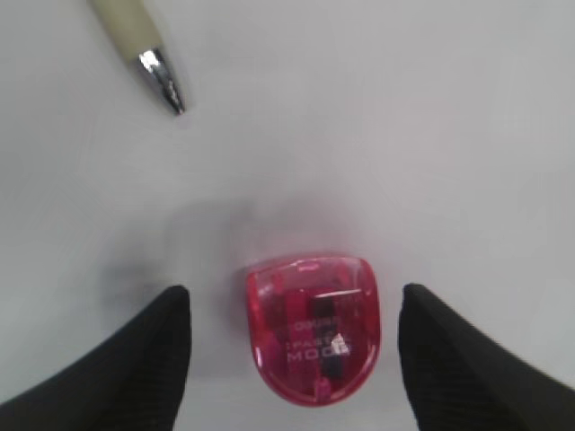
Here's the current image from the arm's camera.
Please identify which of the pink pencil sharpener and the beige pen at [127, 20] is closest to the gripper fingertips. the pink pencil sharpener
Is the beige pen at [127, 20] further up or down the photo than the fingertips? up
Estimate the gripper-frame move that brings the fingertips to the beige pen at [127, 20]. left: 4.0 cm; up: 7.5 cm; forward: 1.0 cm
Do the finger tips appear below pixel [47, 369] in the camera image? no
